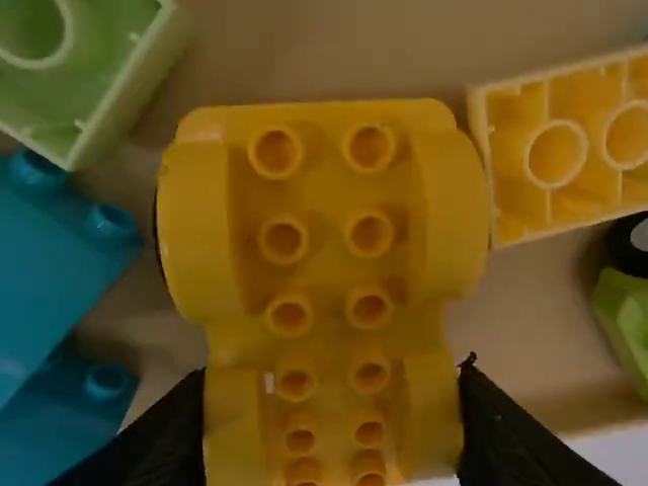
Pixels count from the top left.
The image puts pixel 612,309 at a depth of 4.0in.
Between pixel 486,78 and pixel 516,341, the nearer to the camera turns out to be pixel 486,78.
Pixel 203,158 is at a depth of 2.5in.
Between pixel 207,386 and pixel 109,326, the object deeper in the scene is pixel 109,326.
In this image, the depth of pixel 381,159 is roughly 2.6in.
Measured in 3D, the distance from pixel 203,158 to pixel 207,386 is 1.7in.
